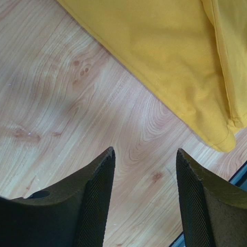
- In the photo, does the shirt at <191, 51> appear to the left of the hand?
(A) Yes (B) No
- (B) No
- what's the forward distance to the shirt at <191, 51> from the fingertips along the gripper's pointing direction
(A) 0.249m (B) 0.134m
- (B) 0.134m
